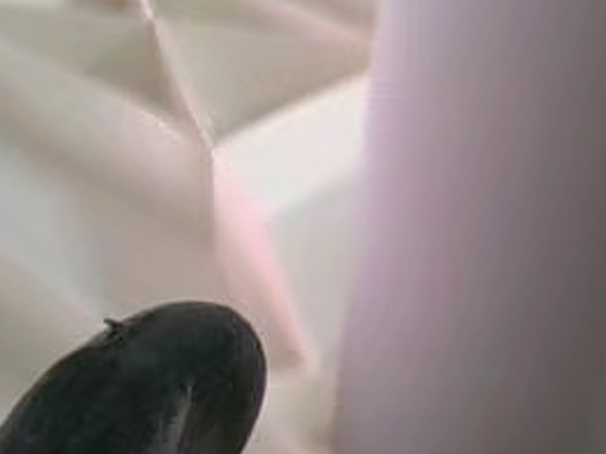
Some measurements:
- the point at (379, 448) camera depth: 63 millimetres
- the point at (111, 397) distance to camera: 76 millimetres
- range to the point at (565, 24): 46 millimetres
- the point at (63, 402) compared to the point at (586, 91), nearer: The point at (586, 91)
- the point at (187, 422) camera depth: 82 millimetres
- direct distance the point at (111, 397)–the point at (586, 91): 46 millimetres
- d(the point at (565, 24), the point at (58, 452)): 48 millimetres
